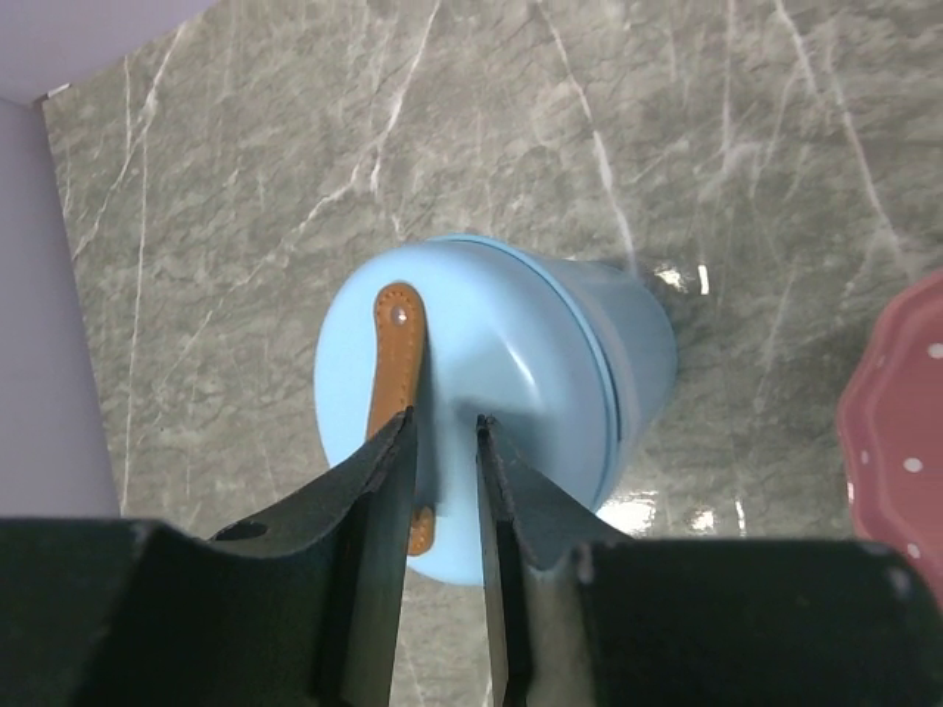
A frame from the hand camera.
Q1. Should the end effector go left or right so it's aligned with the pink plate at <892, 401>?
[A] left
[B] right
A1. B

Q2. Would the gripper still be short of the brown strap at <398, 310> after advancing 14 mm in the direction it points?
[A] No
[B] Yes
A2. B

Q3. Need the left-right offset of the brown strap at <398, 310> wrt the fingertips.
A3. 14 mm to the left

Q4. How far away along the pointing direction is the pink plate at <892, 401> from the gripper fingertips?
[A] 406 mm
[B] 123 mm
[C] 67 mm
[D] 223 mm
A4. C

